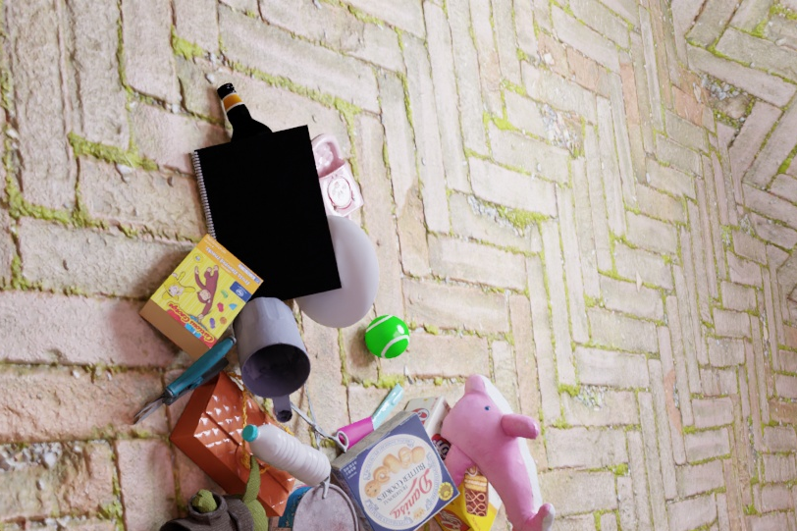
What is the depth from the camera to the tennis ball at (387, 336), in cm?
132.8
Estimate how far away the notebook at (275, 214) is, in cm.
112.7
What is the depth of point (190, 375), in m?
1.015
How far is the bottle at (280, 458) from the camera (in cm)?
107.5
